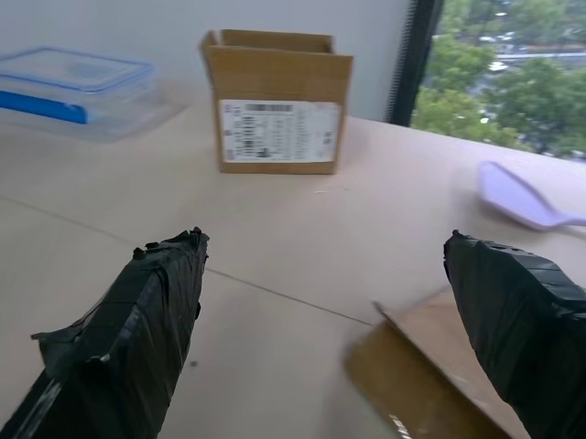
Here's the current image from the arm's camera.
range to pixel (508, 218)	0.348 m
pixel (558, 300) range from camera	0.061 m
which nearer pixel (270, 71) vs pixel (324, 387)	Pixel (324, 387)
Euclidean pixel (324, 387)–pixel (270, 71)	0.262 m
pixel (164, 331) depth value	0.070 m
